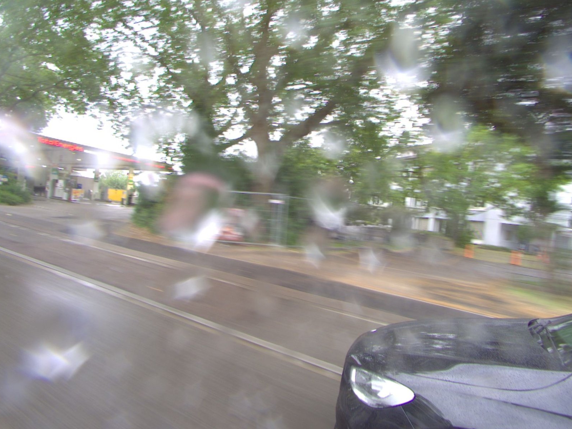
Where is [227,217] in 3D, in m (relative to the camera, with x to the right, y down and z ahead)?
(-2.44, 0.12, 14.66)

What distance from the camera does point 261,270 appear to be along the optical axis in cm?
877

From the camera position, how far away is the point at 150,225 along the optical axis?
16412 millimetres

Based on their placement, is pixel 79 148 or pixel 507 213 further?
pixel 79 148

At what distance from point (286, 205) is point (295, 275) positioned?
6.81m

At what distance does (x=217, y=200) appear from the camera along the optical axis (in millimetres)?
13412

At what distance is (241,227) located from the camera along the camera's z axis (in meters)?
13.2

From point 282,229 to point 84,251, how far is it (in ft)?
20.6

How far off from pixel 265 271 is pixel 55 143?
34308 millimetres

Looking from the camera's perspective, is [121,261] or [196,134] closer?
[121,261]

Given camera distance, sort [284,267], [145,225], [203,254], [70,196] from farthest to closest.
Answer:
[70,196], [145,225], [203,254], [284,267]

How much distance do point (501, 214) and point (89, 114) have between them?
40976mm

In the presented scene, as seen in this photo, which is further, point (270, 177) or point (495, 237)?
point (495, 237)

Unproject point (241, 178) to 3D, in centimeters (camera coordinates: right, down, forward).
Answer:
(-179, -136, 1406)

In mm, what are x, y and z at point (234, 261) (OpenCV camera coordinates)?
(-1434, 1259, 9784)

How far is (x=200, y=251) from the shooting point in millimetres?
11575

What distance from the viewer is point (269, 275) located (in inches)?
326

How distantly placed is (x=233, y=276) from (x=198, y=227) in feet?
21.6

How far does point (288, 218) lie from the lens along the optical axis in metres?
14.9

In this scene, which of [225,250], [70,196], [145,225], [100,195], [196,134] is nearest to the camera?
[225,250]

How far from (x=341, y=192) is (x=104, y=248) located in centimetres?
3575

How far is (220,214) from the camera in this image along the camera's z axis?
12.9 metres

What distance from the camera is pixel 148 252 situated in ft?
33.1
